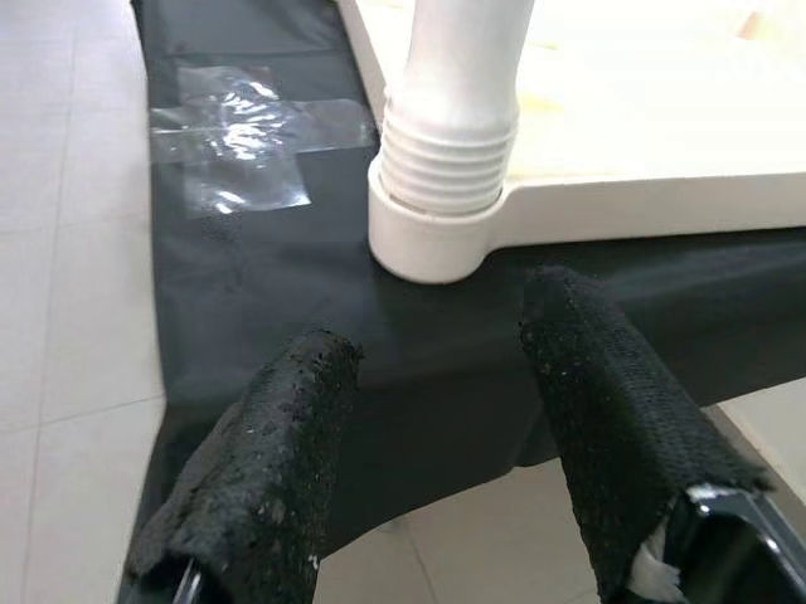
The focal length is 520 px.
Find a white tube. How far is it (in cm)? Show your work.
Location: (451, 106)
Edge pixels: (390, 93), (517, 111)
Apparent span = sqrt((517 - 390)^2 + (111 - 93)^2) = 128 px
True span ≈ 4.1 cm
Distance from the camera = focal length * true span / apparent span = 520 * 4.1 / 128 = 16.7 cm
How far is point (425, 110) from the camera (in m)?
0.155
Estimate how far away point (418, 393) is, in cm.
19.4
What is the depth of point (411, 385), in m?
0.190
